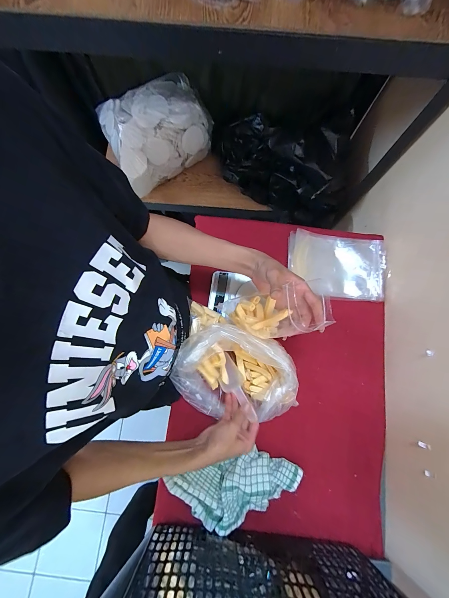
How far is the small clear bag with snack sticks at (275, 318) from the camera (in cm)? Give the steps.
Opposite edges: (228, 320), (329, 299)
Physical size ≈ 20.1 cm
Size in pixels = √((329 - 228)² + (320 - 299)²) = 103 px
Focal length ≈ 240 px
Depth = focal length · physical size / size in pixels = 240 · 20.1 / 103 = 46.8 cm
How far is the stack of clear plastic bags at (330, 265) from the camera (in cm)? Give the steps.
Opposite edges: (288, 259), (385, 273)
Physical size ≈ 25.4 cm
Size in pixels = √((385 - 288)² + (273 - 259)²) = 98 px
Depth = focal length · physical size / size in pixels = 240 · 25.4 / 98 = 62.2 cm
